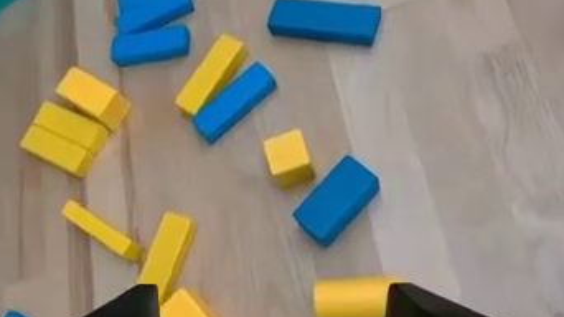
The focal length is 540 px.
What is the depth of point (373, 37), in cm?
42.4
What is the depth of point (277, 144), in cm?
40.4
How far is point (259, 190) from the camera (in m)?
0.429
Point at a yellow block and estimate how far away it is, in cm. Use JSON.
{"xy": [226, 56], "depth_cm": 45.7}
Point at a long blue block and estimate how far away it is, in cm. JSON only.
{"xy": [251, 86], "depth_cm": 44.2}
